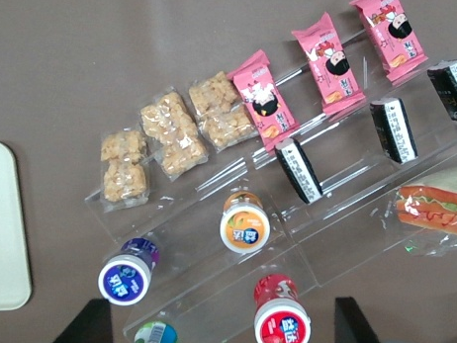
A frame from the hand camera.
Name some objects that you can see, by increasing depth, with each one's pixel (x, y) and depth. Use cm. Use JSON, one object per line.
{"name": "black rectangular snack package", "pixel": [389, 115], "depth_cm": 43.3}
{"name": "black rectangular snack package", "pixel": [299, 170], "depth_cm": 43.8}
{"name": "pink snack packet", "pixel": [339, 90], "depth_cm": 50.3}
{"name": "pink snack packet", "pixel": [274, 122], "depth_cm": 50.6}

